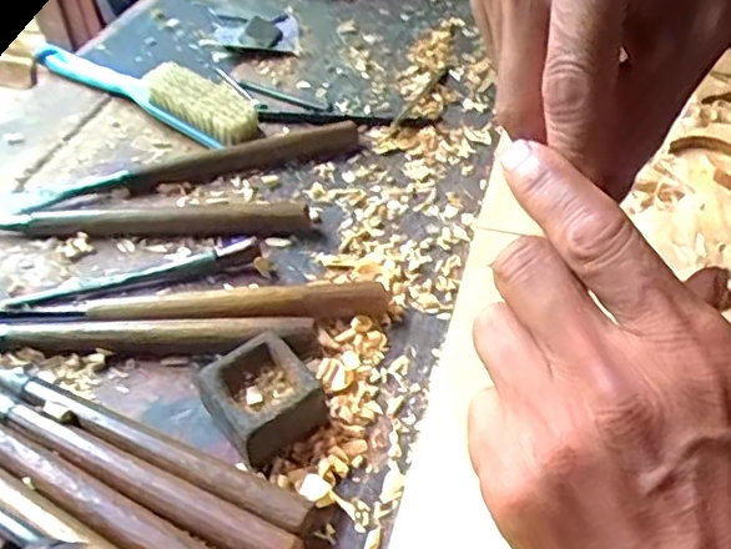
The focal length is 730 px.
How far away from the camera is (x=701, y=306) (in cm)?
19.5

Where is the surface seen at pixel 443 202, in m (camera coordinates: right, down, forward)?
(0.051, -0.047, 0.478)

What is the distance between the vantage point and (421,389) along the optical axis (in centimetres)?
37.0

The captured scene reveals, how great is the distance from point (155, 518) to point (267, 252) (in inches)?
7.19

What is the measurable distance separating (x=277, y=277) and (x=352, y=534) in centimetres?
16.4

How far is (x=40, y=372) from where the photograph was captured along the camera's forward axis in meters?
0.375

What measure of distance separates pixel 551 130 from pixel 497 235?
0.443ft

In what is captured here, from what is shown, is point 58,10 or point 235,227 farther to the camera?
point 58,10

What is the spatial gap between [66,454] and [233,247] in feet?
0.492

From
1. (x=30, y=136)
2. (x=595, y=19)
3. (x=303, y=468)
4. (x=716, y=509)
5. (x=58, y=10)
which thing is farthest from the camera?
(x=58, y=10)

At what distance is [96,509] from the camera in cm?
30.8

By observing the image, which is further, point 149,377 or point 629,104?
point 149,377

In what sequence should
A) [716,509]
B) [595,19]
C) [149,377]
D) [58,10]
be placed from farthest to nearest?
[58,10], [149,377], [595,19], [716,509]

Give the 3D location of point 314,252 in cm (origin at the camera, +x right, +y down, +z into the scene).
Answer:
(-3.1, -1.3, 44.2)

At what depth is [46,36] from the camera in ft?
4.301

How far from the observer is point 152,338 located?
376mm

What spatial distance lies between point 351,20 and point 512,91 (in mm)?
445

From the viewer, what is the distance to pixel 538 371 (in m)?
0.209

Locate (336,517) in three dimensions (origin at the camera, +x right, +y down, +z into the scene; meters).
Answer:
(-0.013, 0.107, 0.321)

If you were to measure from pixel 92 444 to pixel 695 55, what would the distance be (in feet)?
0.958

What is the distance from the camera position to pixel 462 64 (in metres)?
0.606

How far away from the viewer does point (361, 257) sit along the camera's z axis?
437mm

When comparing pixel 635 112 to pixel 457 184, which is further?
pixel 457 184
